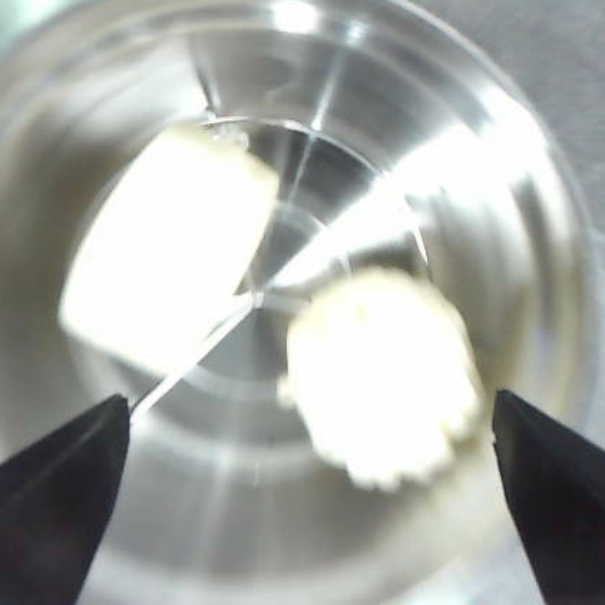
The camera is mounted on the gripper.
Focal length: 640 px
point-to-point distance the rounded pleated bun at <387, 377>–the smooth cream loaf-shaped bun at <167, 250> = 6.4 centimetres.
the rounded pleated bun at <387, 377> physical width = 5.1 centimetres.
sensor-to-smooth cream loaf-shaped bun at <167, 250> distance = 15.3 centimetres.
